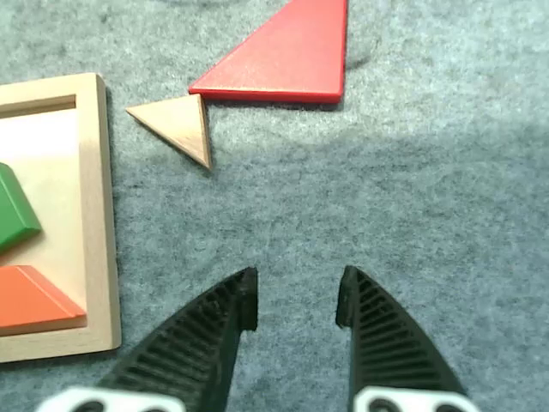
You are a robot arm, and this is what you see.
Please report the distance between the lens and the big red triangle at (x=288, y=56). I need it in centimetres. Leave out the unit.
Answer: 17.1
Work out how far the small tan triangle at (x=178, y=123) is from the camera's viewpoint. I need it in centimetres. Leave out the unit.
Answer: 16.8
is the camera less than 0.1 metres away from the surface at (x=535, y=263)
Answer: No
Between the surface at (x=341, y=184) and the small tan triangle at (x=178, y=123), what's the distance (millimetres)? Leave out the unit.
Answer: 76
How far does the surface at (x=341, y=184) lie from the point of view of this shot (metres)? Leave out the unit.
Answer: 0.171
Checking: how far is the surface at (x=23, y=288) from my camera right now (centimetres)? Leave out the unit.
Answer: 16.2
